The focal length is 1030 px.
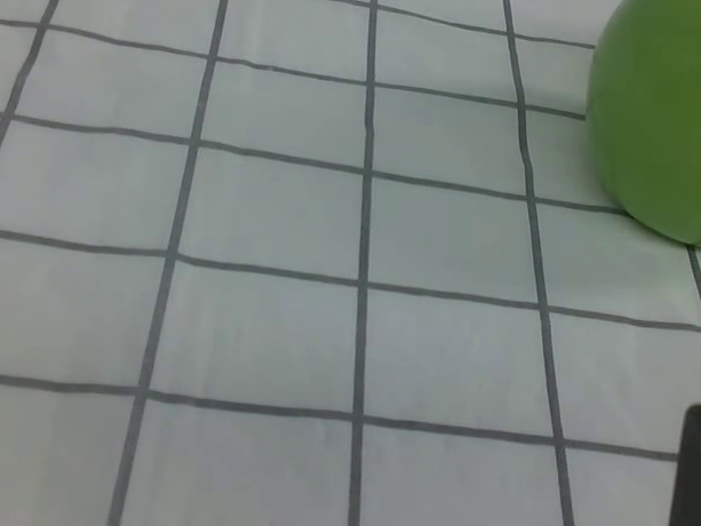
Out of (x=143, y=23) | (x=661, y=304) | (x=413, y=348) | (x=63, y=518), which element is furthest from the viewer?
(x=143, y=23)

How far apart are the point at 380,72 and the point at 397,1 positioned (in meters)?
0.040

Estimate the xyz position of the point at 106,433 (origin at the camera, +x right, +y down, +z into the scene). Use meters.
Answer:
(-0.051, 0.036, 0.223)

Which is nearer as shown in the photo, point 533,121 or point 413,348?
point 413,348

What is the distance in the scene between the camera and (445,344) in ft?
0.835

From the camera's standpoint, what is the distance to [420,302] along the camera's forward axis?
262 mm

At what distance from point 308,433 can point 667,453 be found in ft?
0.283

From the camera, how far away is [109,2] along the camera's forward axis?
0.315 m

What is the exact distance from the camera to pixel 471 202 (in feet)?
0.946

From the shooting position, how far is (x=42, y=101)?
0.930 ft

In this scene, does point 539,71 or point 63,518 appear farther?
point 539,71

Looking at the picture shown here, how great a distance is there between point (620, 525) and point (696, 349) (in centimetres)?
6.1

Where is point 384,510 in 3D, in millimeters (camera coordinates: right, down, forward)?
(7, 53, 223)

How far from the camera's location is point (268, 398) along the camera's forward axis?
0.772ft

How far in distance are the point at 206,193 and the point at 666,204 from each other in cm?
12.3

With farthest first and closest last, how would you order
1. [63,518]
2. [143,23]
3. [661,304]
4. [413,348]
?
[143,23], [661,304], [413,348], [63,518]

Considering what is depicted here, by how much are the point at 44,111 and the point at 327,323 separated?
0.324ft

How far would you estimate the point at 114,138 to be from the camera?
10.97 inches

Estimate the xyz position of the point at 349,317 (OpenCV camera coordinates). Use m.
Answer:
(0.000, 0.013, 0.254)

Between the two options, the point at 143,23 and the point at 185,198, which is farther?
the point at 143,23

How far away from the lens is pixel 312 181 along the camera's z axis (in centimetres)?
28.2

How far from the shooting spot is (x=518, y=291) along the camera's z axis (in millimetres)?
270

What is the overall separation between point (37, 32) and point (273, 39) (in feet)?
0.226
